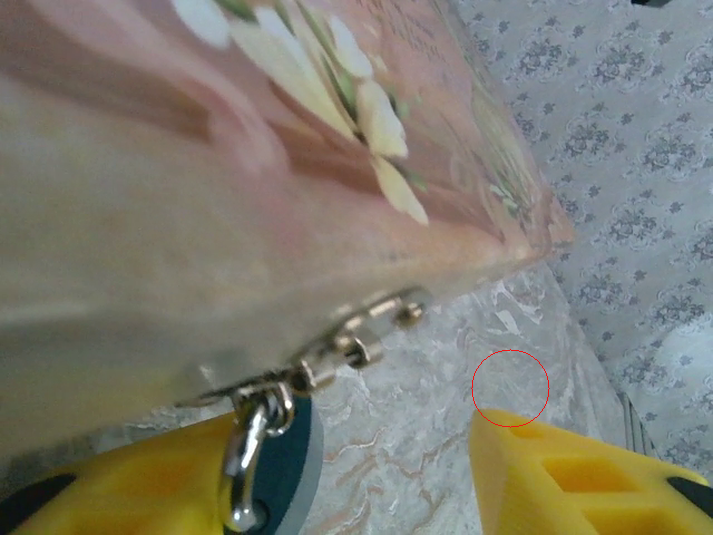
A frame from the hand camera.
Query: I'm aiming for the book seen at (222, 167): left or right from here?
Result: left
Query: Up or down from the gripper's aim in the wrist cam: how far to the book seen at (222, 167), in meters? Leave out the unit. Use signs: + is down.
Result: -0.06
